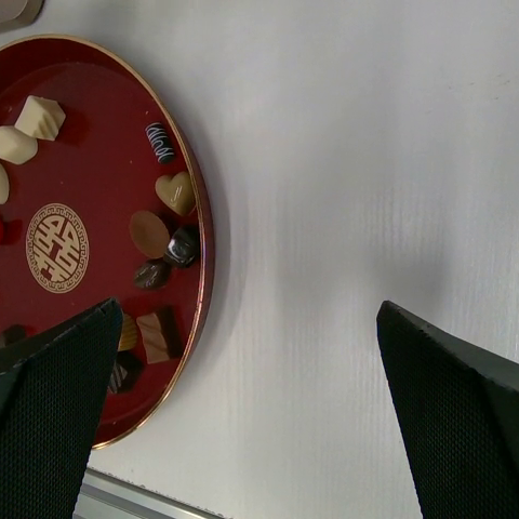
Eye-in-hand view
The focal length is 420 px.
With the camera held level facing south, which way from centre lies the gold emblem, west or east?
East

If this photo were rotated a quarter turn anticlockwise, which part would the gold emblem end up in, bottom or top?
Bottom

